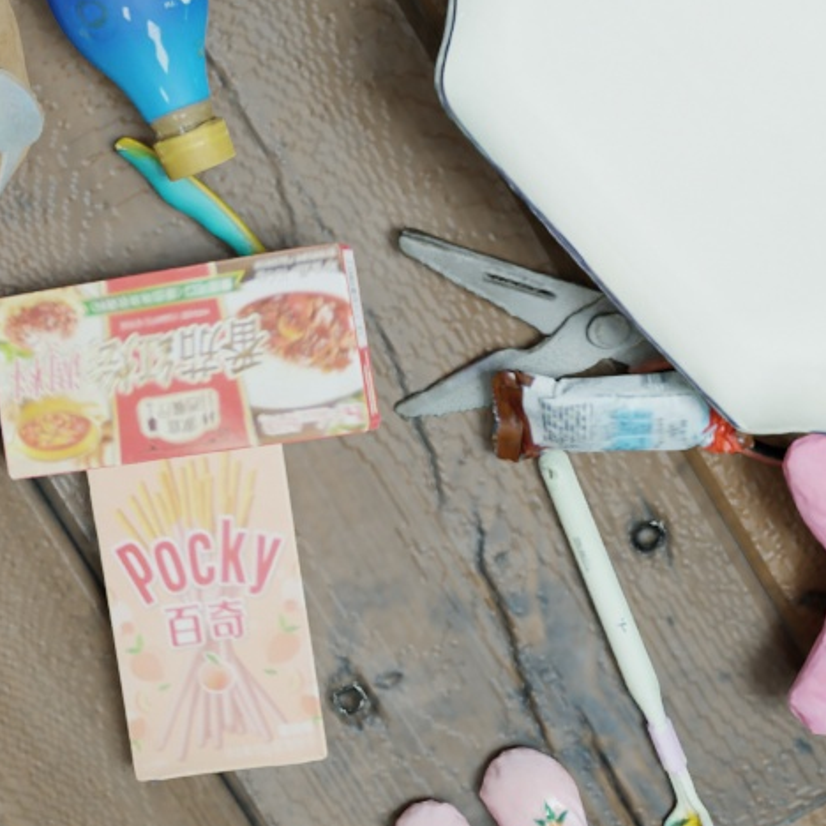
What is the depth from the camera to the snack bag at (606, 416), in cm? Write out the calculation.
Opposite edges: (493, 444), (750, 436)
Actual size across the view ≈ 10.5 cm
Size in pixels = √((750 - 493)² + (444 - 436)²) = 257 px
Focal length ≈ 1620 px
Depth = focal length · actual size / size in pixels = 1620 · 10.5 / 257 = 66.2 cm
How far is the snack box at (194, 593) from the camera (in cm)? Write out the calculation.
Opposite edges: (183, 457), (232, 771)
Actual size across the view ≈ 13.6 cm
Size in pixels = √((232 - 183)² + (771 - 457)²) = 318 px
Depth = focal length · actual size / size in pixels = 1620 · 13.6 / 318 = 69.3 cm
